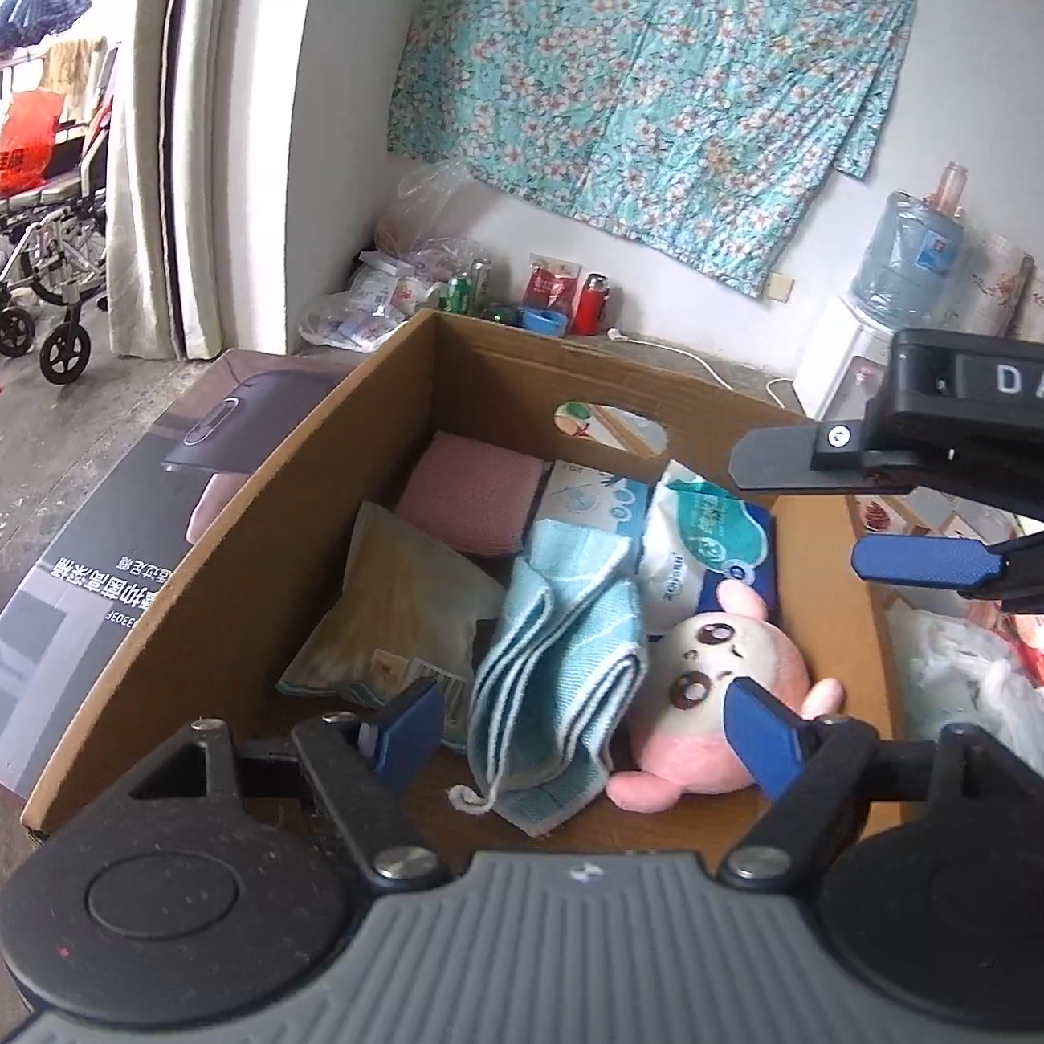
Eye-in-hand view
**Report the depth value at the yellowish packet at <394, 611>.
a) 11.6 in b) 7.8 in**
a

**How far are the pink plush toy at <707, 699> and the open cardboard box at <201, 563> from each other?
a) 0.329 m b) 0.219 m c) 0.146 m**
b

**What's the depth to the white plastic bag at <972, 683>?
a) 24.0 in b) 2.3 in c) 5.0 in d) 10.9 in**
d

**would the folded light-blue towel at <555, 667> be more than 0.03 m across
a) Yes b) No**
a

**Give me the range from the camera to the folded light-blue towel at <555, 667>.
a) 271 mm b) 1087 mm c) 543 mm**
a

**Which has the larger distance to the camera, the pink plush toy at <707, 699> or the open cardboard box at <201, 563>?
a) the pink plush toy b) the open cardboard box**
a

